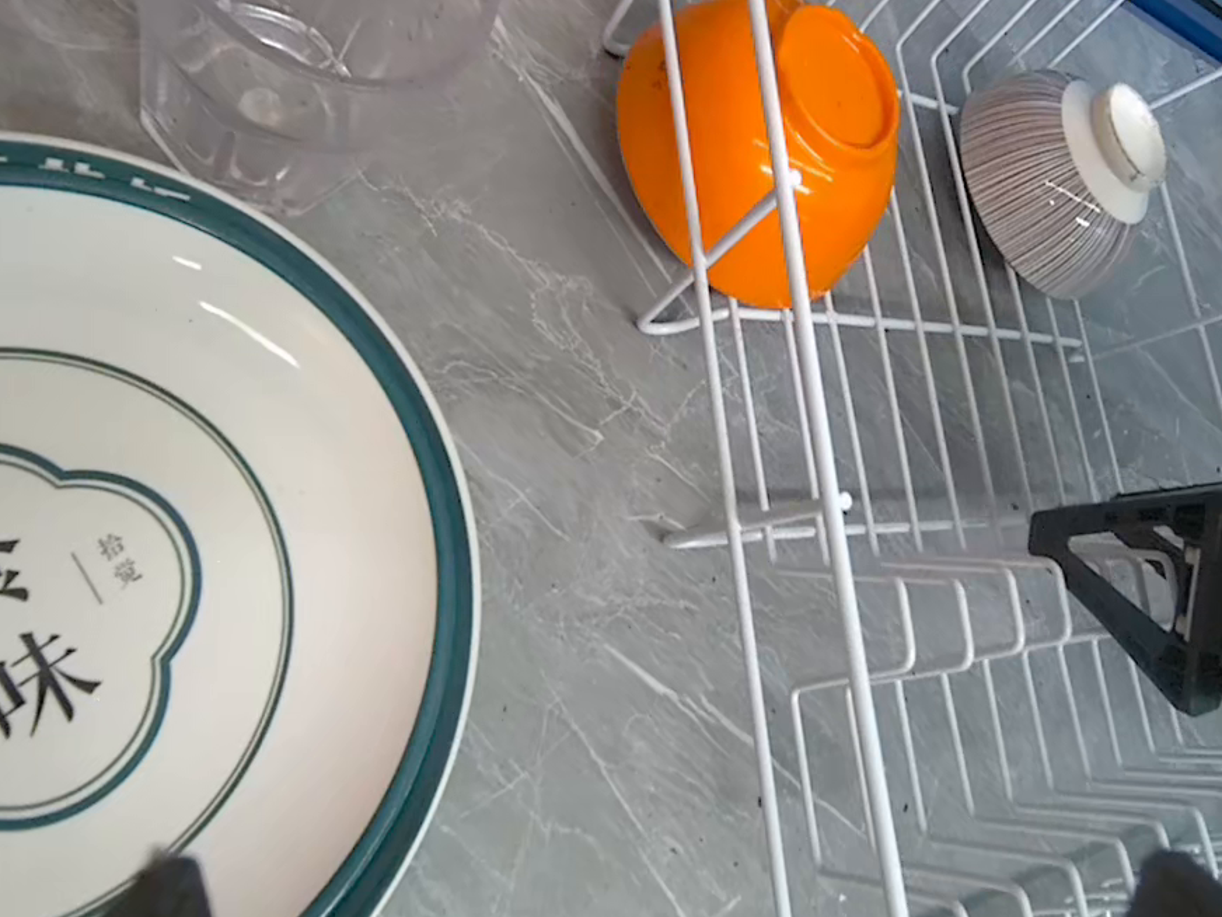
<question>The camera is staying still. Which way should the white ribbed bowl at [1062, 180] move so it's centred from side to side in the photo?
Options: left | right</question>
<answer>left</answer>
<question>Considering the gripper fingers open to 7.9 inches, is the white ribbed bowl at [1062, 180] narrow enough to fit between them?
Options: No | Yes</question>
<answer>Yes</answer>
